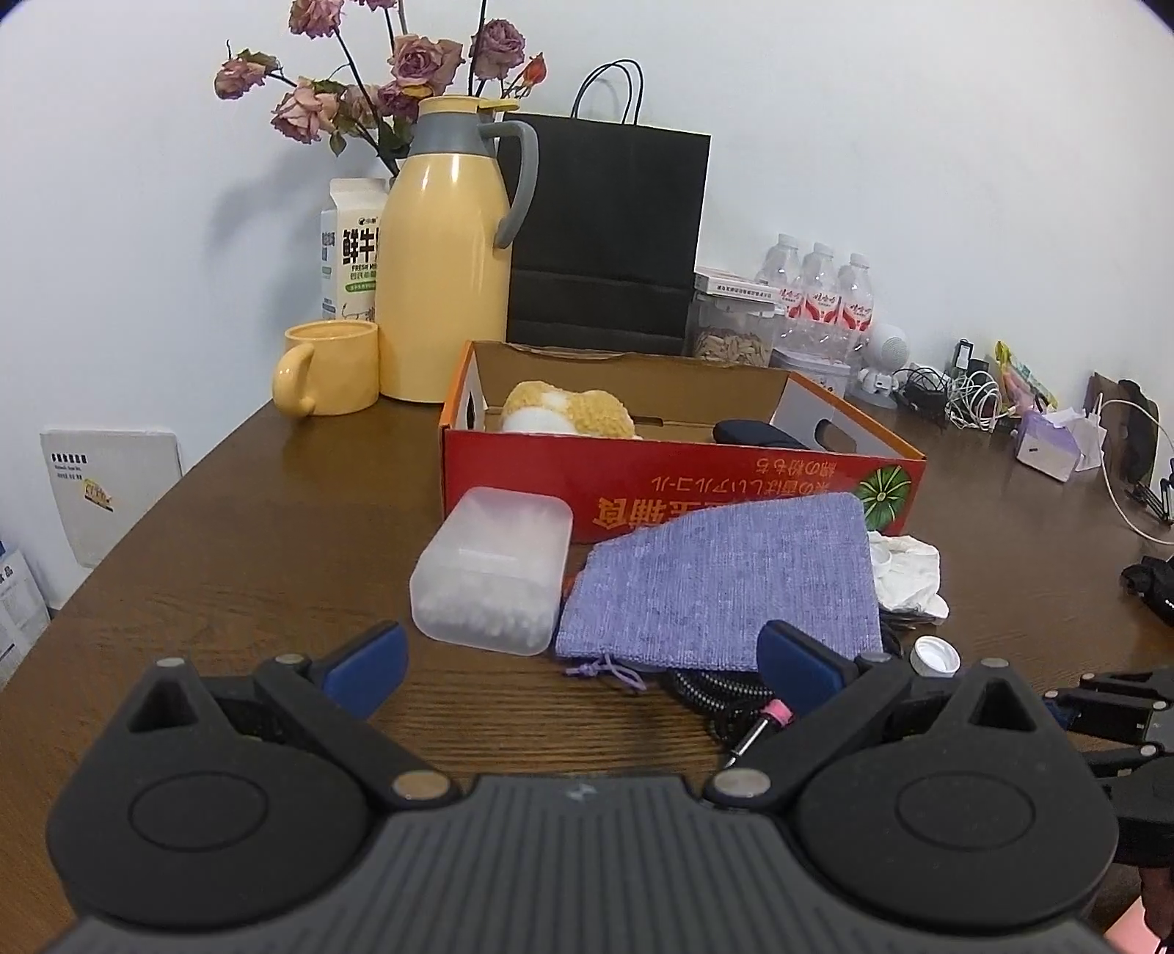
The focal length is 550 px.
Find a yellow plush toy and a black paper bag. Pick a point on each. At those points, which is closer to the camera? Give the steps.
Yellow plush toy: pixel (536, 405), depth ~ 39.2 cm
Black paper bag: pixel (605, 246), depth ~ 62.1 cm
Comparison: 39.2 < 62.1
Answer: yellow plush toy
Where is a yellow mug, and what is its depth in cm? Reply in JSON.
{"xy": [328, 369], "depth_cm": 46.3}
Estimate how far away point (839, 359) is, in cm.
75.5
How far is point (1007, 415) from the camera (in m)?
0.762
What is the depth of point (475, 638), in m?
0.239
